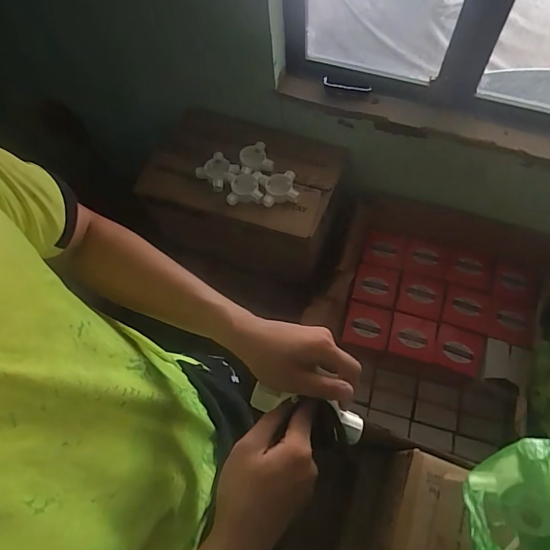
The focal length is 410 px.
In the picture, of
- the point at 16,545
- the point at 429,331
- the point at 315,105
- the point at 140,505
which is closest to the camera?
the point at 16,545

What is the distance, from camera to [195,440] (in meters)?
0.448

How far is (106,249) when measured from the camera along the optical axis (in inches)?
16.88

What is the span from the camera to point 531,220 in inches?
42.37

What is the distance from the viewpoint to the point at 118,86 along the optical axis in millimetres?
1293

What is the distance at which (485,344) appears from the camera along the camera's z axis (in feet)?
3.537

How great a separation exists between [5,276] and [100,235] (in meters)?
0.192

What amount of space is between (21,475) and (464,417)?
3.759ft

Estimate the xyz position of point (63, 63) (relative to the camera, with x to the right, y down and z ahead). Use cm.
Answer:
(-66.0, -66.3, 127.5)

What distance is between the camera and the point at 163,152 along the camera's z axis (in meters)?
1.042

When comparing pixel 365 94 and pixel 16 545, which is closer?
pixel 16 545

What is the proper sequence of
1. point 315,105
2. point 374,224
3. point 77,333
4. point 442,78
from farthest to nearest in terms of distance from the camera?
point 374,224 > point 315,105 > point 442,78 > point 77,333

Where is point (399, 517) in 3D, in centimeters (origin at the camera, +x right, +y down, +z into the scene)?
(21.4, 41.4, 70.8)

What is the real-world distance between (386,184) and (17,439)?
1061 mm

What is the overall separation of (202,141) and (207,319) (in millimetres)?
816

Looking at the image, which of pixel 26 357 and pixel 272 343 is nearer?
pixel 26 357

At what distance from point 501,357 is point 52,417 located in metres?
1.120

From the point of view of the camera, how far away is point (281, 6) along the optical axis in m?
0.876

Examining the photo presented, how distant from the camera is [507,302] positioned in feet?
3.724

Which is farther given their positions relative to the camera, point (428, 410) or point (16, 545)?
point (428, 410)

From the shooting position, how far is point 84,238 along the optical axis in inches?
16.88

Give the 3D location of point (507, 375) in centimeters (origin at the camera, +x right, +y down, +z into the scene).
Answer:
(61.8, 26.5, 107.4)

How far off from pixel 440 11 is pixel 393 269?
1681mm
